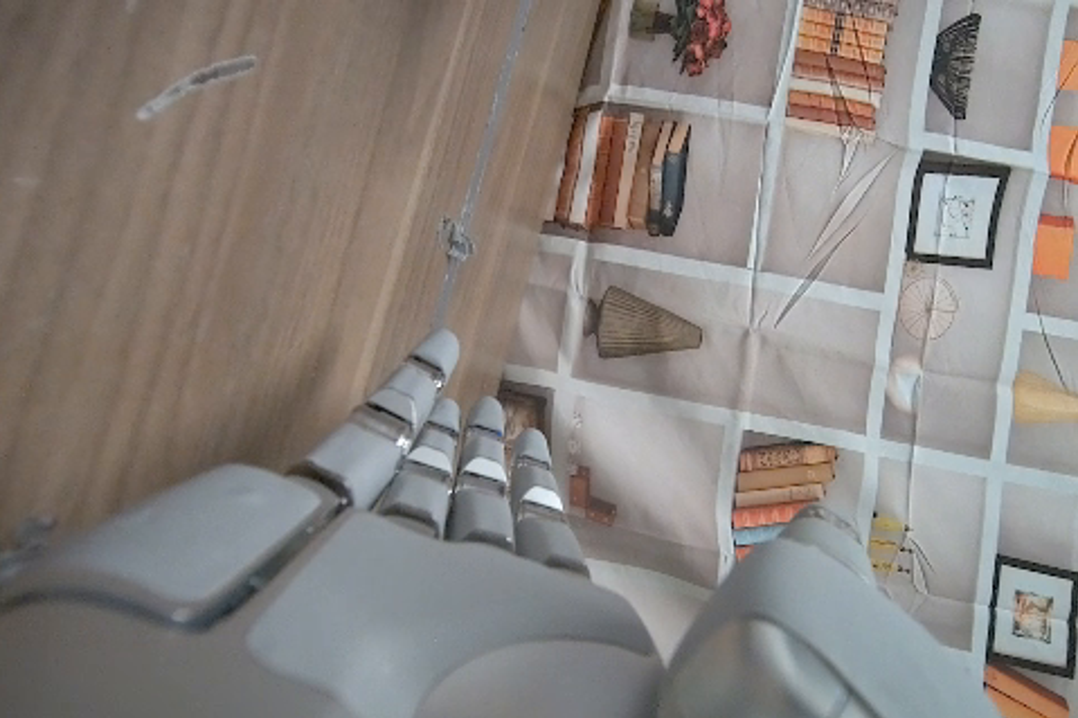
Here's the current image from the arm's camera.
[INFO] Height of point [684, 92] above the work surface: 12.2 centimetres
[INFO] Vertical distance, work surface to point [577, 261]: 5.1 centimetres
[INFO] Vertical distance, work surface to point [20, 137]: 0.0 centimetres
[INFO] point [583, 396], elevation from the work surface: 9.7 centimetres
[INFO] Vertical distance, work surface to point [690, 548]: 25.6 centimetres
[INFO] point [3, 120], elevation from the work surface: 0.0 centimetres
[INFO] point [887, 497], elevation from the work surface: 45.9 centimetres
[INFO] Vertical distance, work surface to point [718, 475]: 27.0 centimetres
